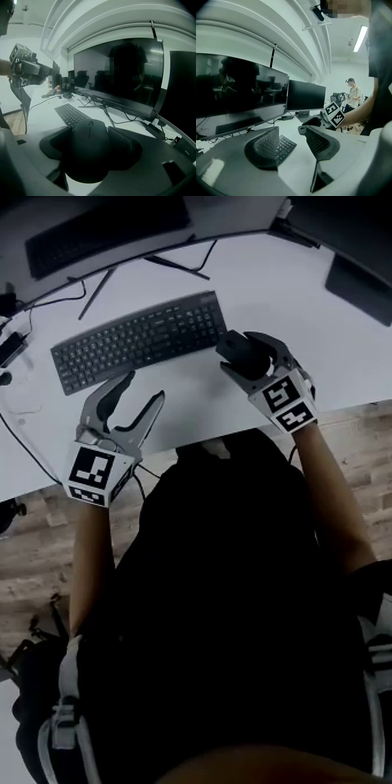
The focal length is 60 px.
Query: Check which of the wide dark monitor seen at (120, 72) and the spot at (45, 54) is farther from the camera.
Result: the spot at (45, 54)
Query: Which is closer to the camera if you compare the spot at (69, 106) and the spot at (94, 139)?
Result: the spot at (94, 139)
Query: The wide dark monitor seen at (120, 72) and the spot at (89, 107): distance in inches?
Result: 13.8 inches
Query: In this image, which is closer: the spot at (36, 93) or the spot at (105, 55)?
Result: the spot at (105, 55)
